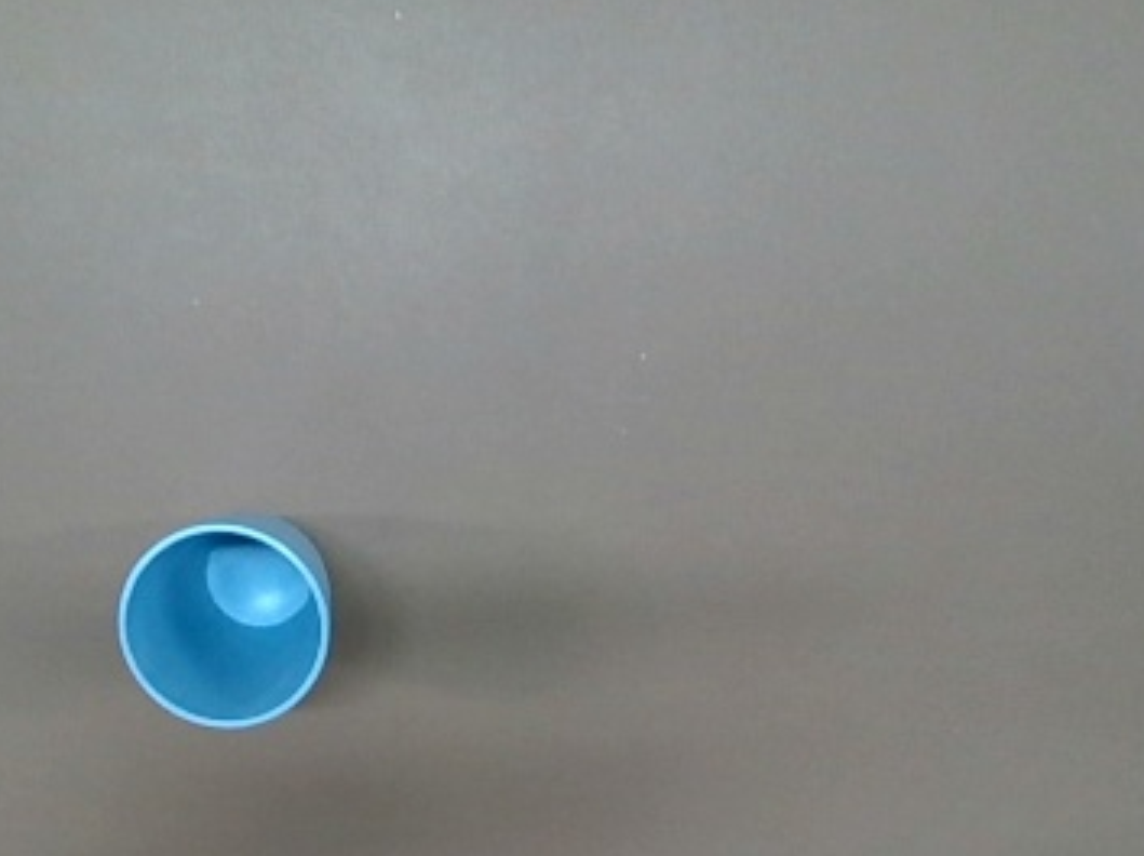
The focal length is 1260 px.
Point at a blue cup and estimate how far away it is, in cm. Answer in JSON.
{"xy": [228, 601], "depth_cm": 57.0}
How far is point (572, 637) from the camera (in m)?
0.584
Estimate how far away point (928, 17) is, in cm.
51.8
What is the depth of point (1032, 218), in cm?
54.0
